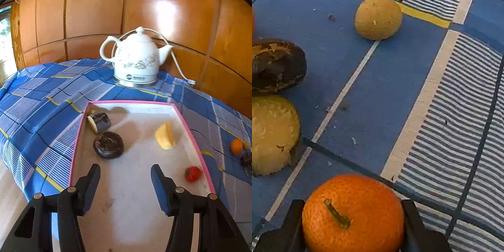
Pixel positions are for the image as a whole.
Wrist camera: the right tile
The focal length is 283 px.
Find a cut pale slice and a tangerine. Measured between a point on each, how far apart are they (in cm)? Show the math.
Cut pale slice: pixel (264, 135), depth ≈ 11.4 cm
Tangerine: pixel (353, 224), depth ≈ 9.2 cm
Gap in the image plane ≈ 4.8 cm
Depth gap = 11.4 - 9.2 = 2.2 cm
Straight-line distance = √(gap in the image plane² + depth gap²) = √(4.8² + 2.2²) = 5.3 cm
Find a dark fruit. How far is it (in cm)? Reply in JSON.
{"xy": [257, 72], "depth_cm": 10.7}
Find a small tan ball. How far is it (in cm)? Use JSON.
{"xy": [379, 17], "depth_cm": 15.1}
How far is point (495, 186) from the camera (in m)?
0.125
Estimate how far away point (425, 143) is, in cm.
13.6
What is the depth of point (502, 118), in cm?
14.0
